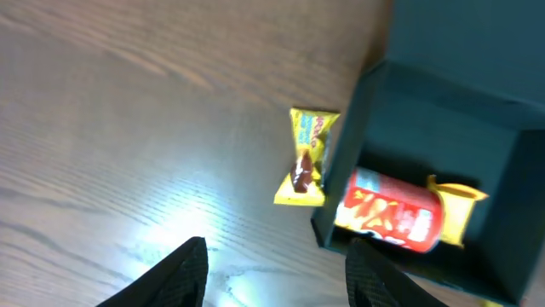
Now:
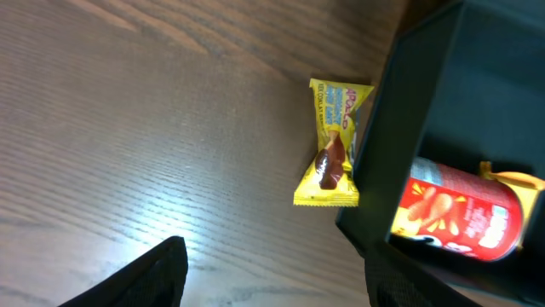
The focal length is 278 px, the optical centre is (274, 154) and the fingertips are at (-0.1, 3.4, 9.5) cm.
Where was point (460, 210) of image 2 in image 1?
[393, 211]
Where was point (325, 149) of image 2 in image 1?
[296, 162]
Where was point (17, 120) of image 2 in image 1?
[84, 137]
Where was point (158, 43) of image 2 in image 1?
[179, 82]
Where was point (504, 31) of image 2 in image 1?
[425, 79]
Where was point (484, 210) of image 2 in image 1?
[413, 212]
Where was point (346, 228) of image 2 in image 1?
[315, 224]
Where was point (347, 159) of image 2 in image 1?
[315, 170]
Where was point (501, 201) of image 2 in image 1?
[428, 206]
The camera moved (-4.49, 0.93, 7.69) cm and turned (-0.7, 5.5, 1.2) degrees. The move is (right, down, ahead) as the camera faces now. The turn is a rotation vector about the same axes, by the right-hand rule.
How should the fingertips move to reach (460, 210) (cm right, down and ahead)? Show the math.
Match in image 1: (393, 211)
Lens distortion: small
With the camera's turn undone = (393, 211) rotated by (0.7, -5.5, -1.2) degrees = (363, 203)
Parallax in x = 363 − 460 = -97 px
Pixels from centre = 363 − 274 = 89 px
Depth = (focal length × move right − pixels from centre × move ahead) ÷ parallax = (278 × (-4.49) − 89 × 7.69) ÷ (-97) = (-1248.22 − 684.41) ÷ (-97) = -1932.63 ÷ (-97) = 19.9 cm
Right of the camera ≈ 13.5 cm
Down from the camera ≈ 4.1 cm
Offset = (right, down, depth) − fingertips = (13.5, 4.1, 19.9) − (-0.1, 3.4, 9.5) = (13.6, 0.7, 10.4) cm
Between the fingers? no
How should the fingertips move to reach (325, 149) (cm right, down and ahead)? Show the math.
Match in image 1: (296, 162)
Lens distortion: small
With the camera's turn undone = (296, 162) rotated by (0.7, -5.5, -1.2) degrees = (269, 158)
Parallax in x = 269 − 325 = -56 px
Pixels from centre = 269 − 274 = -5 px
Depth = (focal length × move right − pixels from centre × move ahead) ÷ parallax = (278 × (-4.49) − (-5) × 7.69) ÷ (-56) = (-1248.22 − (-38.45)) ÷ (-56) = -1209.77 ÷ (-56) = 21.6 cm
Right of the camera = (x − centre x) × depth ÷ focal length = (325 − 274) × 21.6 ÷ 278 = 4.0 cm
Down from the camera = (y − centre y) × depth ÷ focal length = (149 − 154) × 21.6 ÷ 278 = -0.4 cm
Offset = (right, down, depth) − fingertips = (4.0, -0.4, 21.6) − (-0.1, 3.4, 9.5) = (4.1, -3.8, 12.1) cm
Between the fingers? no
